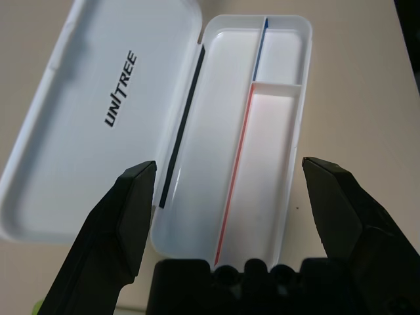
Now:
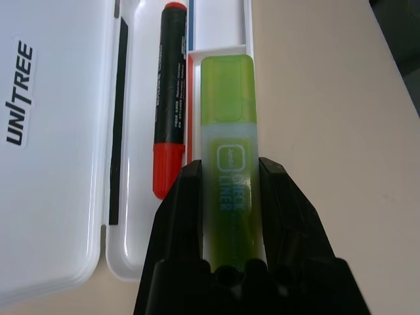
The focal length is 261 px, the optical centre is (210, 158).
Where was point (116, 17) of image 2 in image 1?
[198, 43]
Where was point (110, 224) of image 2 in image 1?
[159, 206]
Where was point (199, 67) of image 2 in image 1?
[257, 96]
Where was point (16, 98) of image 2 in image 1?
[117, 92]
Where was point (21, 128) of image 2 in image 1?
[115, 114]
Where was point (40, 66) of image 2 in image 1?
[138, 72]
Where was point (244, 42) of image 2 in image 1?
[299, 83]
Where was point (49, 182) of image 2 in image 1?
[123, 161]
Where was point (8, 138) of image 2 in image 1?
[106, 119]
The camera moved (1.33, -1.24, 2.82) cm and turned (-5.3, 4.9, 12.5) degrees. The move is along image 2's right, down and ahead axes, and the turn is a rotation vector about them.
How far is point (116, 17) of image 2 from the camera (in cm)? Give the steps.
Match in image 1: (198, 43)
Lens distortion: small
Without the rotation = (198, 43) rotated by (5.3, -4.9, -12.5) degrees = (146, 20)
Parallax in x = 146 - 116 = 30 px
Pixels from centre = 146 - 210 = -64 px
Depth = (focal length * move right - pixels from centre * move ahead) / parallax = (261 * 1.33 - (-64) * 2.82) / 30 = (347.13 - (-180.48)) / 30 = 527.61 / 30 = 17.6 cm
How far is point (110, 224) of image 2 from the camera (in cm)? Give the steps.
Match in image 1: (159, 206)
Lens distortion: small
Without the rotation = (159, 206) rotated by (5.3, -4.9, -12.5) degrees = (146, 195)
Parallax in x = 146 - 110 = 36 px
Pixels from centre = 146 - 210 = -64 px
Depth = (focal length * move right - pixels from centre * move ahead) / parallax = (261 * 1.33 - (-64) * 2.82) / 36 = (347.13 - (-180.48)) / 36 = 527.61 / 36 = 14.7 cm
